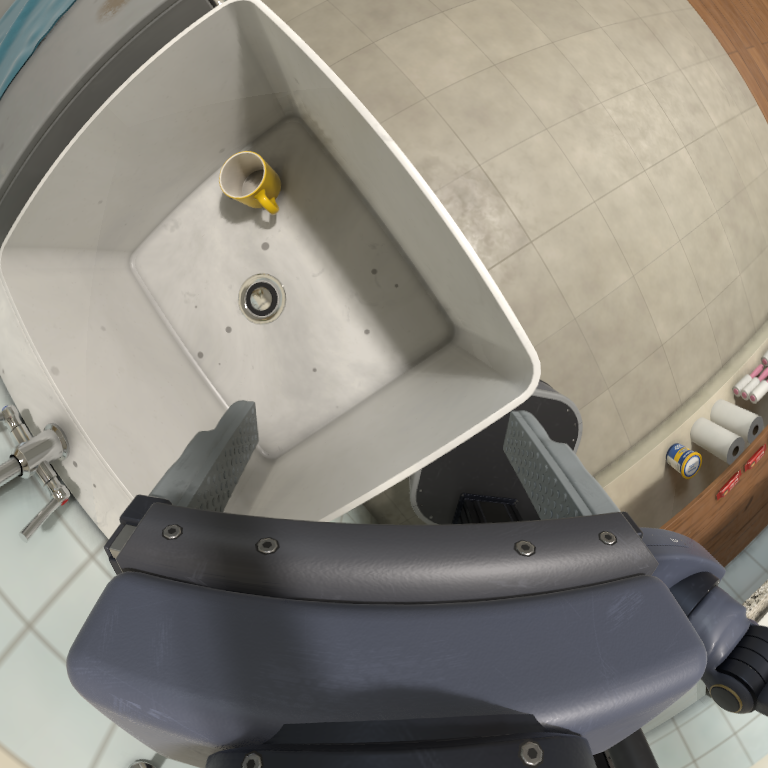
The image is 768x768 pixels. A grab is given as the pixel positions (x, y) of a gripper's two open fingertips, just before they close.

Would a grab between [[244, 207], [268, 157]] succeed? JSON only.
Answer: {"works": true}

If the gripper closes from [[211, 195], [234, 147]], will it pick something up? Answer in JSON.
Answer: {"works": false, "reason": "slips"}

